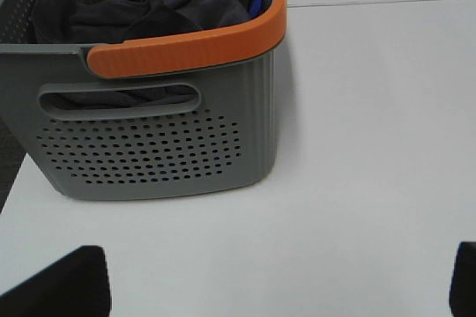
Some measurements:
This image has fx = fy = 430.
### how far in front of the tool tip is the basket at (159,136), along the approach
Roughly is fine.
25cm

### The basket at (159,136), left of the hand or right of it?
left

